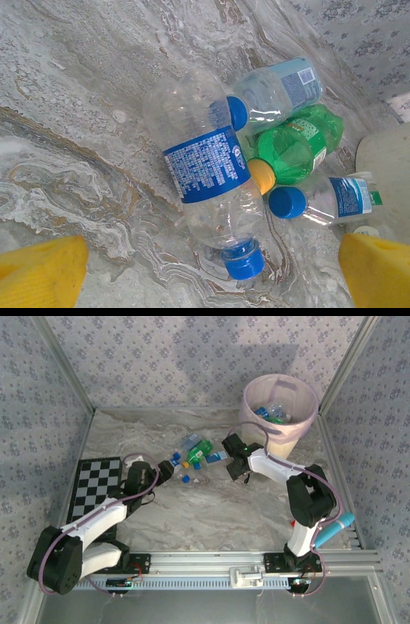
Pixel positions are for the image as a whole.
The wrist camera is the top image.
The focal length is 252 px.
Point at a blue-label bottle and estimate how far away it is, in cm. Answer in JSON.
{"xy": [208, 186], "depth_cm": 16.8}
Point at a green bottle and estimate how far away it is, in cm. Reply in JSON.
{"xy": [295, 144], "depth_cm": 23.0}
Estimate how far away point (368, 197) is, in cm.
30.0
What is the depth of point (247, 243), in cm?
18.8
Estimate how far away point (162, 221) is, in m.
0.19
